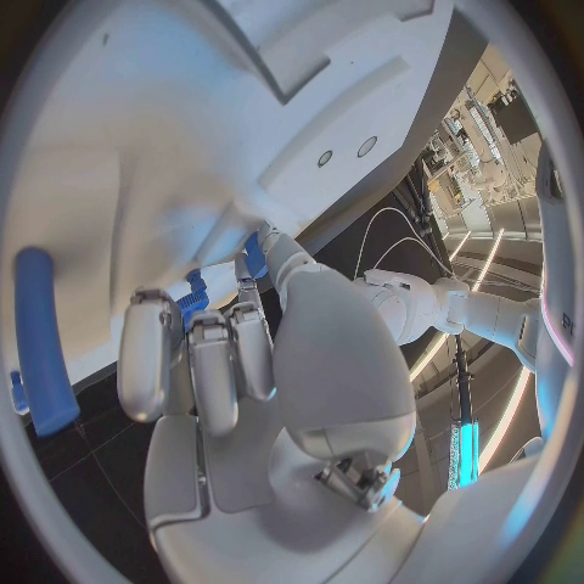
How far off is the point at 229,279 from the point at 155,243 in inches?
5.77

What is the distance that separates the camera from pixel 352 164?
0.129 metres

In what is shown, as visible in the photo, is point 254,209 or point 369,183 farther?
point 369,183

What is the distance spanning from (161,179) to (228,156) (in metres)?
0.031

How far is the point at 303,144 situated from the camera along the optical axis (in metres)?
0.078

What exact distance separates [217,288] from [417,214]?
75.0 centimetres

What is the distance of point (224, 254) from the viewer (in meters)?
0.131

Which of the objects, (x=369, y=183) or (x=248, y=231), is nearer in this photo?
(x=248, y=231)

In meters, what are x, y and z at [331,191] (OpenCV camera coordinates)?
(0.050, -0.088, 0.163)

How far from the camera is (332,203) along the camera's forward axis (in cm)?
21.2

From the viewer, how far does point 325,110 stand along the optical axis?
6.6 cm

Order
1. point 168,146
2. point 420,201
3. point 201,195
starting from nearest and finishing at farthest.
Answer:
point 168,146
point 201,195
point 420,201

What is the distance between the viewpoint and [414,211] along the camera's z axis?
1.723 feet

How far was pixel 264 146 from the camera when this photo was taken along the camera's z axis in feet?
0.233

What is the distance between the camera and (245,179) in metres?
0.083

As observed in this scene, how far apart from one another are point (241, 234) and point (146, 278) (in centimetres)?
7.5

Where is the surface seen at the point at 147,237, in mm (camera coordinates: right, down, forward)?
(-71, -22, 64)

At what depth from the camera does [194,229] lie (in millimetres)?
88

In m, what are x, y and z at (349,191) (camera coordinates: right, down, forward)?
(0.094, -0.119, 0.217)

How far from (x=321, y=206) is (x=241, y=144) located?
146 millimetres

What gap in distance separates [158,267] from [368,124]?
16.2cm

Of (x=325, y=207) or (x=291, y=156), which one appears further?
(x=325, y=207)

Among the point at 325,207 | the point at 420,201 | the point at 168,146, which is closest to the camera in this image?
the point at 168,146
